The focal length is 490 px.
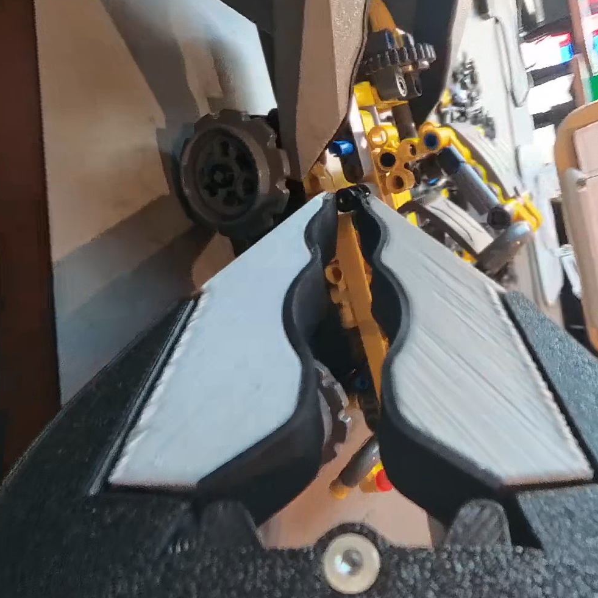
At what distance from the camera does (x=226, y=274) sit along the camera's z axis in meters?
0.103

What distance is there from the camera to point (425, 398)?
7.5cm

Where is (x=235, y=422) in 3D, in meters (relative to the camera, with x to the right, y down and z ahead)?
(-0.009, 0.017, 0.075)

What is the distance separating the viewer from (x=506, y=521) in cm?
6.1

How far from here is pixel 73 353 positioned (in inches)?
5.29

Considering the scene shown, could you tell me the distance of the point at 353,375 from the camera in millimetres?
167

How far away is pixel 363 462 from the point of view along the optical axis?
179mm

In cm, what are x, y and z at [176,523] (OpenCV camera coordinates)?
(-1.4, 2.6, 6.4)

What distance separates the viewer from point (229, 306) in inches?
3.75

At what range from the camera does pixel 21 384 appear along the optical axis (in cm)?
13.5

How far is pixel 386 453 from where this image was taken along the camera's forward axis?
0.079 metres

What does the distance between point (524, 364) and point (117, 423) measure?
0.063 metres

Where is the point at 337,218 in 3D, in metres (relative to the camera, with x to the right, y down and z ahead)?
(0.012, -0.024, 0.142)
